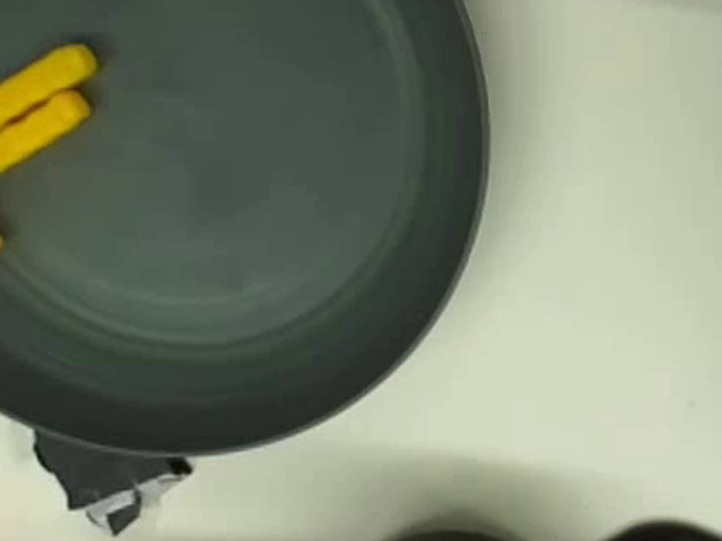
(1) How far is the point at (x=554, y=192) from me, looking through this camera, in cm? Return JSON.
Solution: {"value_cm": 48.9}
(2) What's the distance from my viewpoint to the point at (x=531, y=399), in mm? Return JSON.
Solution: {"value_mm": 512}
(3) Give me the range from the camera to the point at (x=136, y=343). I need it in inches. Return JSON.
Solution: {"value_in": 21.1}
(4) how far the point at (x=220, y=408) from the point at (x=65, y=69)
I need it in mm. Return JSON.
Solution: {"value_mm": 138}
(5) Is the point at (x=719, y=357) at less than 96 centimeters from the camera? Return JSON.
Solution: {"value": true}
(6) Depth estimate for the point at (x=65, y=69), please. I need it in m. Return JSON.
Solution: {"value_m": 0.505}
